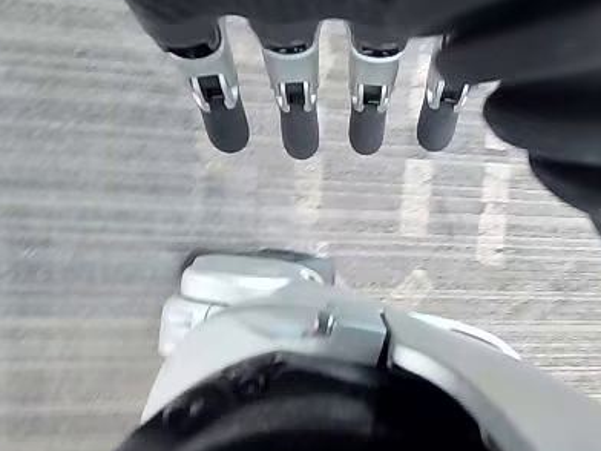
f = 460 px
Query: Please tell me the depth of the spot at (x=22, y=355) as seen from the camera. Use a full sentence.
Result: In this image, the depth of the spot at (x=22, y=355) is roughly 74.4cm.
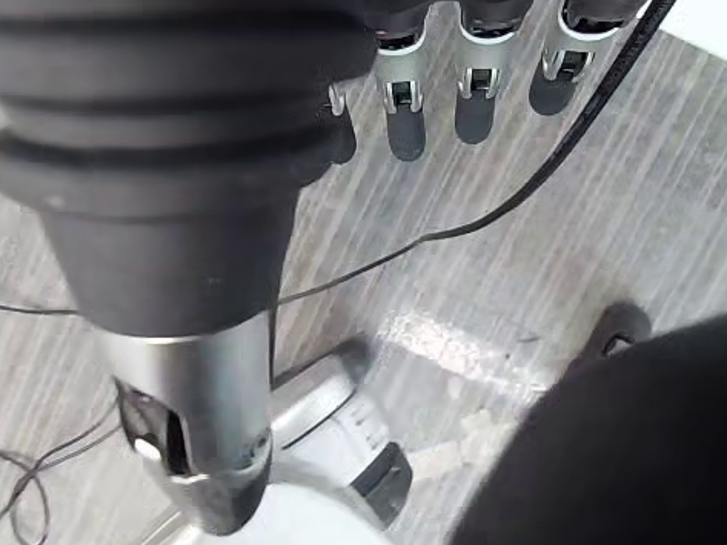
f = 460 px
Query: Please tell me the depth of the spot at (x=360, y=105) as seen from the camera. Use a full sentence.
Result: In this image, the depth of the spot at (x=360, y=105) is roughly 68.9cm.
